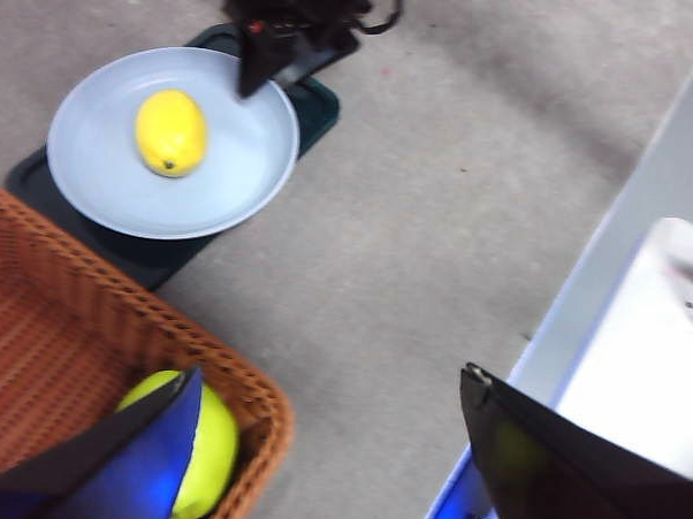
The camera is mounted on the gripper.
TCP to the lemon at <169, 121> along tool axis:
31.0 centimeters
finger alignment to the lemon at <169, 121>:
left 12.7 centimeters, up 4.2 centimeters
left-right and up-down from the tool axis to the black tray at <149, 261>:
left 14.5 centimeters, down 6.2 centimeters
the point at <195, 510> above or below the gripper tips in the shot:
below
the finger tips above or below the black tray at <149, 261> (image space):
below
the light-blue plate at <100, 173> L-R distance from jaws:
left 19.4 centimeters
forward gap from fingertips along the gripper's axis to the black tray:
27.6 centimeters
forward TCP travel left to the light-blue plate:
32.5 centimeters
